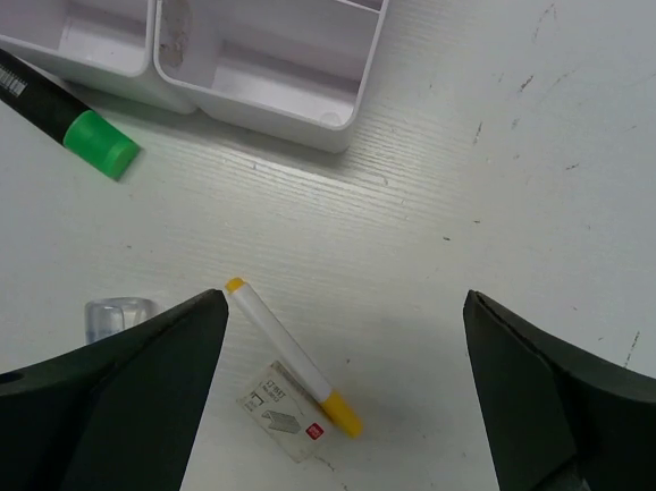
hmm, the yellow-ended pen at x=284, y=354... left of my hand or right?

The answer is left.

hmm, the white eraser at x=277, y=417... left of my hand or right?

The answer is left.

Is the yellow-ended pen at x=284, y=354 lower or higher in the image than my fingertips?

The yellow-ended pen at x=284, y=354 is lower in the image.

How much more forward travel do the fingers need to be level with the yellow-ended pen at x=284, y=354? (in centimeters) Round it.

4 centimeters.

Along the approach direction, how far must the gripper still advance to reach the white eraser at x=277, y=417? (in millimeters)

About 8 millimeters.

